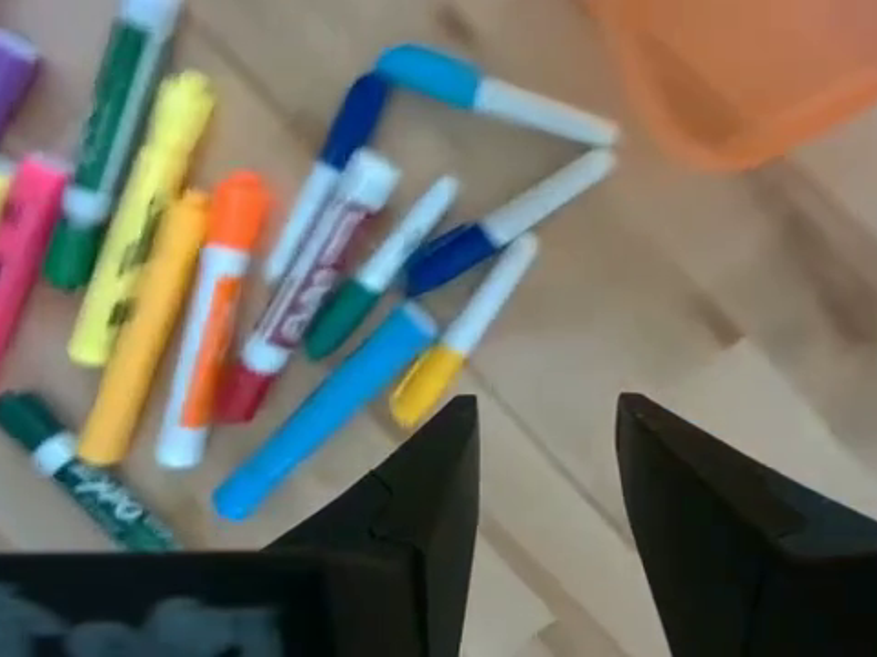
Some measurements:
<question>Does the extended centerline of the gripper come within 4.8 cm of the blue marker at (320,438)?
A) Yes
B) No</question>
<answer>B</answer>
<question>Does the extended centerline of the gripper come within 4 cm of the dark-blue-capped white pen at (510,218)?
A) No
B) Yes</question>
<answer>B</answer>
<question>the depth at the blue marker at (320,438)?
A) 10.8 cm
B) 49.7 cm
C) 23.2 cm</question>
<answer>C</answer>
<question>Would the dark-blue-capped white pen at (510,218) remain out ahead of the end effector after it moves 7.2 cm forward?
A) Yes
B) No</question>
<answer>A</answer>
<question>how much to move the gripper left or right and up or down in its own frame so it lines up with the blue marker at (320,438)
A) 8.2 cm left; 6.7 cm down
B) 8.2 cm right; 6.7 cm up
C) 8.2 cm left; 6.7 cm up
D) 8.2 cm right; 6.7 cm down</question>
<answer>A</answer>
